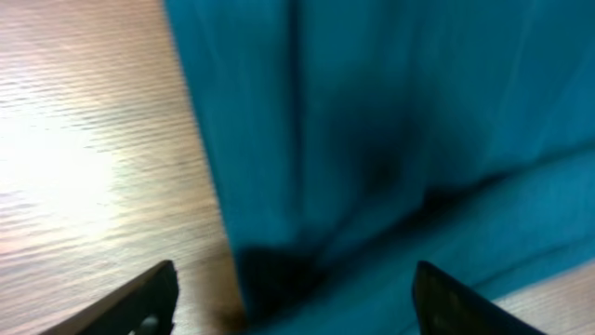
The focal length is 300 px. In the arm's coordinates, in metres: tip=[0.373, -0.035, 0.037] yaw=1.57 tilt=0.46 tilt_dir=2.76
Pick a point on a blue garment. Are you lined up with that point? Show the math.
Blue garment: at (395, 112)
Where the gripper would land: (276, 235)
Gap right in the image ≈ 0.061 m
Gap up in the image ≈ 0.061 m
Image right, in the arm's axes = (cos(yaw), sin(yaw)) = (cos(1.57), sin(1.57)) = (0.001, 1.000)
Image up, in the arm's axes = (-sin(yaw), cos(yaw)) = (-1.000, 0.001)
Move = gap right · image right + gap up · image up = 0.061 · (0.001, 1.000) + 0.061 · (-1.000, 0.001) = (-0.061, 0.061) m
Target = tip + move = (0.373, -0.035) + (-0.061, 0.061) = (0.312, 0.026) m
Distance to move = √((-0.061)² + 0.061²) = 0.086 m
Lined up (within 0.02 m)? 0.086 ≥ 0.02, so no
